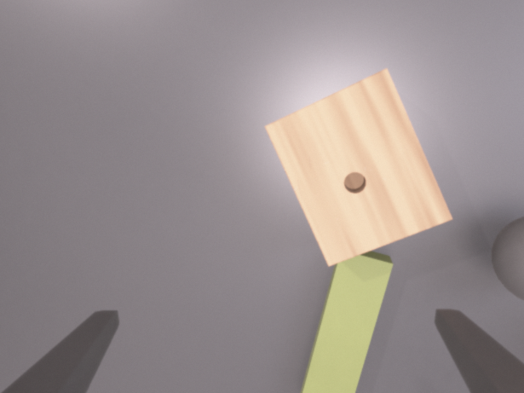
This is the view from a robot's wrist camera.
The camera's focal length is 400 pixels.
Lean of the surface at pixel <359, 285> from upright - 90 deg
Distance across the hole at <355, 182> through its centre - 1.0 centimetres
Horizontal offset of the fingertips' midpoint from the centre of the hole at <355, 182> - 3.3 centimetres
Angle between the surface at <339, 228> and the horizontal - 0 deg
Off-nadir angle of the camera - 15 deg
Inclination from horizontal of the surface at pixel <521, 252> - 53 deg
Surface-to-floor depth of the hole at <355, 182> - 1.3 centimetres
